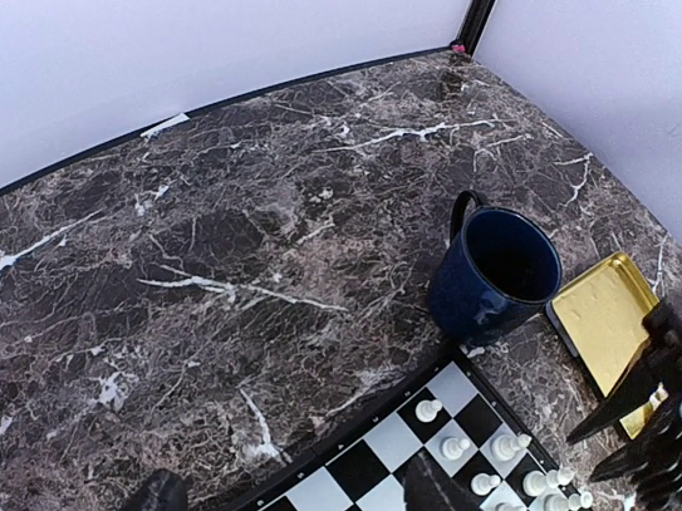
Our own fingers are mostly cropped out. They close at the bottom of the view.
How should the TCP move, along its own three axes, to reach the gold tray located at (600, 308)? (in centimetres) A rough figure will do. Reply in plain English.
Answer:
The TCP reaches the gold tray located at (600, 308) after a tool-frame translation of 33 centimeters to the right, 11 centimeters down and 26 centimeters forward.
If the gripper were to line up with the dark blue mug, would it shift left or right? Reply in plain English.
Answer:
Right!
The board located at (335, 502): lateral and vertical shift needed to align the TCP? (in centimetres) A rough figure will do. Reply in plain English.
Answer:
I'd say 3 centimeters to the right and 15 centimeters down.
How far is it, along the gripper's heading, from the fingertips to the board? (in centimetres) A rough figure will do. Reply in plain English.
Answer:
Around 10 centimeters to go.
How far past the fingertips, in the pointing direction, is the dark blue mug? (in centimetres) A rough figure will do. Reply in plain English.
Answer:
25 centimeters ahead.
